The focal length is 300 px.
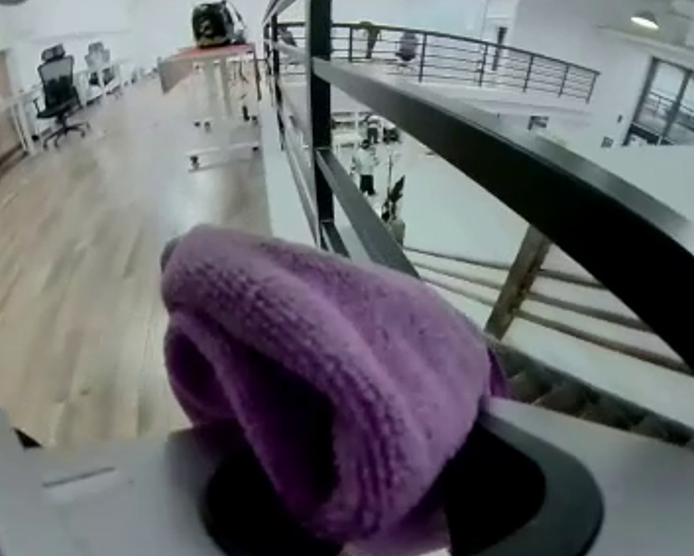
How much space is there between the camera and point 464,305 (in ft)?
8.347

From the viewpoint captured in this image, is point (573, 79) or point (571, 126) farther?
point (571, 126)

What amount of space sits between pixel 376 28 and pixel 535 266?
13.878 feet

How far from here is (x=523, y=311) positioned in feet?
6.076

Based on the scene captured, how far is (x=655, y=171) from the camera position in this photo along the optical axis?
0.813 m

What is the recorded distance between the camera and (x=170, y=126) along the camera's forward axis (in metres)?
2.875

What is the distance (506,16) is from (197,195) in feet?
20.232

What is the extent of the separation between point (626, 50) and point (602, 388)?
745.6 centimetres

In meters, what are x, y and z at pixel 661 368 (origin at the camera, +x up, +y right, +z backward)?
(-0.492, 1.455, -0.902)

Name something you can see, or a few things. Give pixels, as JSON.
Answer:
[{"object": "cloth", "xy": [335, 378]}]

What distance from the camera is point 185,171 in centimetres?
196.7

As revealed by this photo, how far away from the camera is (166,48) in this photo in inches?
222.73

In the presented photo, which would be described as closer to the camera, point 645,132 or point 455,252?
point 455,252

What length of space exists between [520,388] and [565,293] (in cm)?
64.2

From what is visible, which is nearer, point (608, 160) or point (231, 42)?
point (608, 160)

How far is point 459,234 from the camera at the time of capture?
2517mm

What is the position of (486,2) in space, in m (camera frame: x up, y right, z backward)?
(5.446, 2.501, -3.919)

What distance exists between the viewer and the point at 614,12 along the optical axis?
10.251 ft
